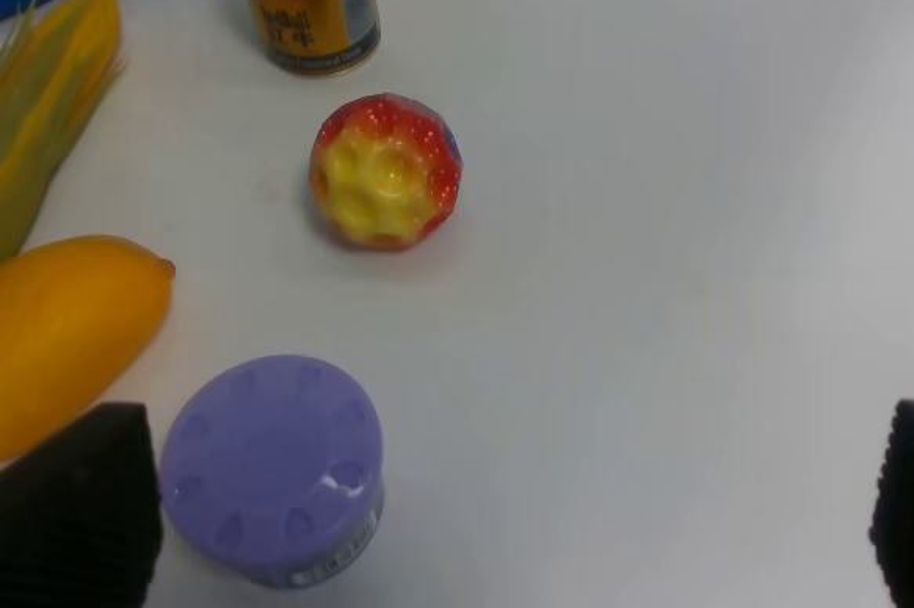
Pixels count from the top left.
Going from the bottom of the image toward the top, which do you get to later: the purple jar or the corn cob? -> The corn cob.
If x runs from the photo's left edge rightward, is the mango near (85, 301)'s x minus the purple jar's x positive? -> No.
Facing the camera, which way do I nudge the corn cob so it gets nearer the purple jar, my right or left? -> Left.
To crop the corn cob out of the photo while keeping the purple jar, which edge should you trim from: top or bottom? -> Top.
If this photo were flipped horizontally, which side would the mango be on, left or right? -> Right.
